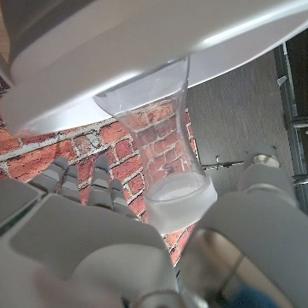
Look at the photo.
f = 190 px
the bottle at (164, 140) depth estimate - 16.1 cm
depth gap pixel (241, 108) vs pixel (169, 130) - 169.8 cm
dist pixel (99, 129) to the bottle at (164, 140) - 50.4 cm
